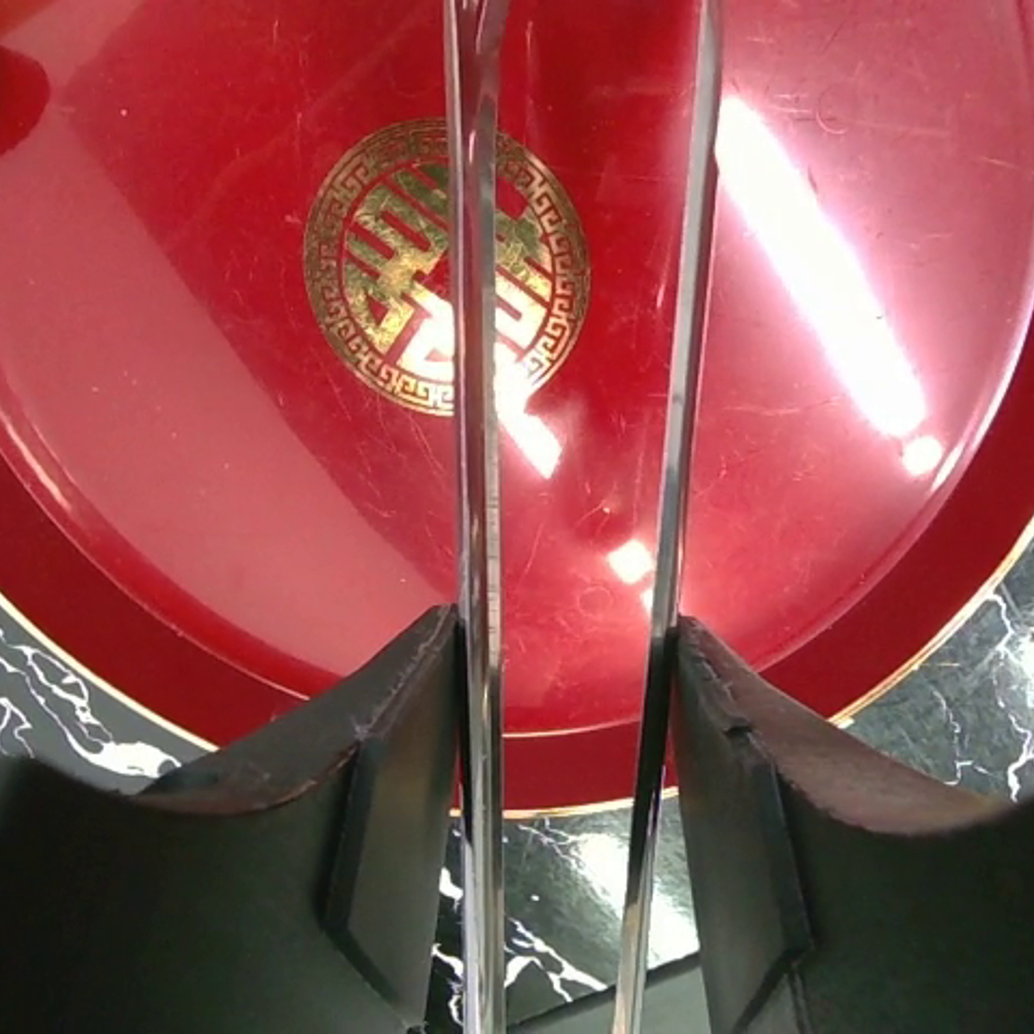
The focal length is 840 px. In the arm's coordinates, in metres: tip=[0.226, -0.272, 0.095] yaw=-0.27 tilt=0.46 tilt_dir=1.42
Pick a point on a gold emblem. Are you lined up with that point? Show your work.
Gold emblem: at (375, 246)
Where the gripper would land: (589, 476)
Gap right in the picture ≈ -0.052 m
Gap up in the picture ≈ 0.057 m
Picture right, in the arm's axes = (cos(yaw), sin(yaw)) = (cos(-0.27), sin(-0.27)) = (0.964, -0.267)
Picture up, in the arm's axes = (-sin(yaw), cos(yaw)) = (0.267, 0.964)
Move = gap right × picture right + gap up × picture up = -0.052 × (0.964, -0.267) + 0.057 × (0.267, 0.964) = (-0.035, 0.069) m
Target = tip + move = (0.226, -0.272) + (-0.035, 0.069) = (0.191, -0.203) m
Distance to move = √((-0.035)² + 0.069²) = 0.077 m
Lined up (within 0.02 m)? 0.077 ≥ 0.02, so no
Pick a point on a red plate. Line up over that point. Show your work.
Red plate: at (171, 263)
Where the gripper would land: (589, 476)
Gap right in the picture ≈ -0.106 m
Gap up in the picture ≈ 0.053 m
Picture right, in the arm's axes = (cos(yaw), sin(yaw)) = (cos(-0.27), sin(-0.27)) = (0.964, -0.267)
Picture up, in the arm's axes = (-sin(yaw), cos(yaw)) = (0.267, 0.964)
Move = gap right × picture right + gap up × picture up = -0.106 × (0.964, -0.267) + 0.053 × (0.267, 0.964) = (-0.088, 0.079) m
Target = tip + move = (0.226, -0.272) + (-0.088, 0.079) = (0.138, -0.193) m
Distance to move = √((-0.088)² + 0.079²) = 0.118 m
Lined up before moving (within 0.02 m)? 0.118 ≥ 0.02, so no
